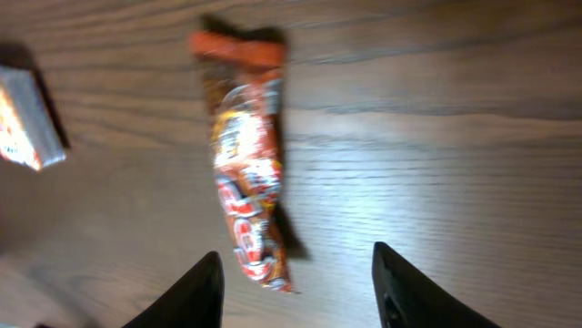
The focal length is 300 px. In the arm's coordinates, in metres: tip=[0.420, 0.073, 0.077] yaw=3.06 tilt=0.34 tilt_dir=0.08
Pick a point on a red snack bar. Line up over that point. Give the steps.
Red snack bar: at (241, 63)
Spot straight below the gripper: (340, 156)
Offset right in the picture ≈ -0.051 m
Offset up in the picture ≈ 0.050 m
Picture right, in the arm's axes = (cos(yaw), sin(yaw)) = (cos(3.06), sin(3.06)) = (-0.997, 0.082)
Picture up, in the arm's axes = (-sin(yaw), cos(yaw)) = (-0.082, -0.997)
Move = offset right * picture right + offset up * picture up = -0.051 * (-0.997, 0.082) + 0.050 * (-0.082, -0.997) = (0.047, -0.054) m
Goal = tip + move = (0.420, 0.073) + (0.047, -0.054) = (0.467, 0.019) m
Length of the move = sqrt(0.047^2 + (-0.054)^2) = 0.072 m
Lined up already (within 0.02 m)? 0.072 >= 0.02, so no
